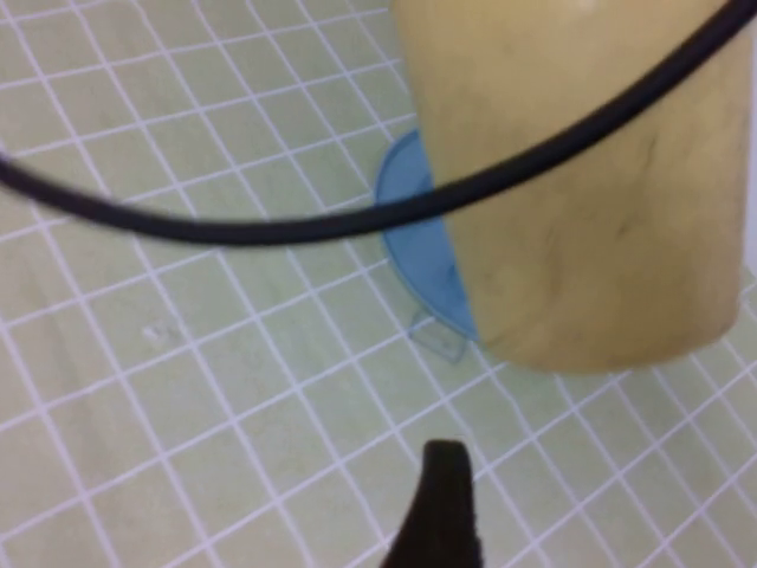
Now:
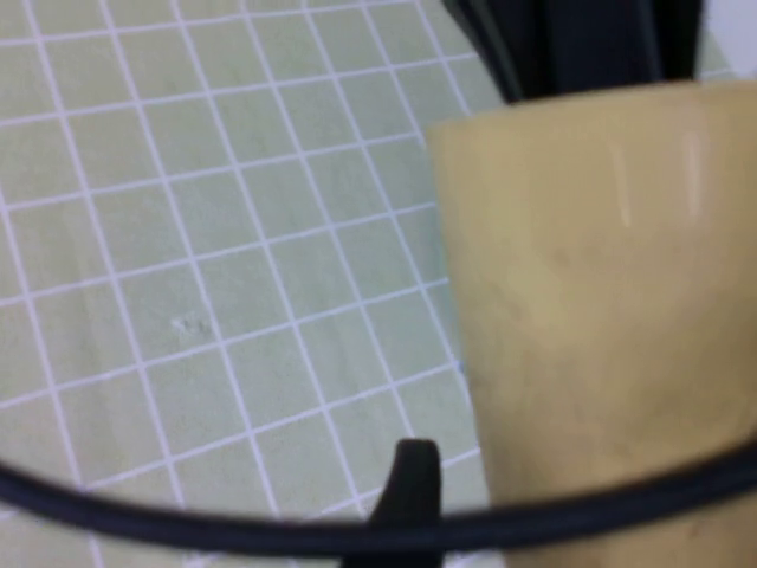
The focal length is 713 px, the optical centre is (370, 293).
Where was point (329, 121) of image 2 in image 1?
[254, 135]
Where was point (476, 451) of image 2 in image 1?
[437, 406]
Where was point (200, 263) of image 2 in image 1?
[160, 275]
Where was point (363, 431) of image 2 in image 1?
[335, 403]
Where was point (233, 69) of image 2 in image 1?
[158, 99]
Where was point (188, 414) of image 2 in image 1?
[173, 412]
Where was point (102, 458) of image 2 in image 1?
[100, 463]
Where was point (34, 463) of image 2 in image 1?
[36, 477]
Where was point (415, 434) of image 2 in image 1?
[382, 399]
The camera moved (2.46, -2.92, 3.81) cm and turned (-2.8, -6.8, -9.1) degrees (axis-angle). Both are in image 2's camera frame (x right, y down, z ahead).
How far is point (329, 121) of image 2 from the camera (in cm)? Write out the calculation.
Same point in image 1: (254, 135)
Lens distortion: small
With the camera's turn undone = (254, 135) rotated by (2.8, 6.8, 9.1) degrees = (368, 90)
Shift in x = 368 - 329 = 39 px
Pixels from centre = 368 - 370 = -2 px
Depth = (focal length · move right - pixels from centre · move ahead) / shift = (713 · 2.46 - (-2) · 3.81) / 39 = (1753.98 - (-7.62)) / 39 = 1761.6 / 39 = 45.2 cm
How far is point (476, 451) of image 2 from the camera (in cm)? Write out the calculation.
Same point in image 1: (437, 406)
Lens distortion: small
With the camera's turn undone = (437, 406) rotated by (2.8, 6.8, 9.1) degrees = (506, 388)
Shift in y = 388 - 451 = -63 px
Pixels from centre = 388 - 293 = 95 px
Depth = (focal length · move down - pixels from centre · move ahead) / shift = (713 · (-2.92) - 95 · 3.81) / (-63) = (-2081.96 - 361.95) / (-63) = -2443.91 / (-63) = 38.8 cm
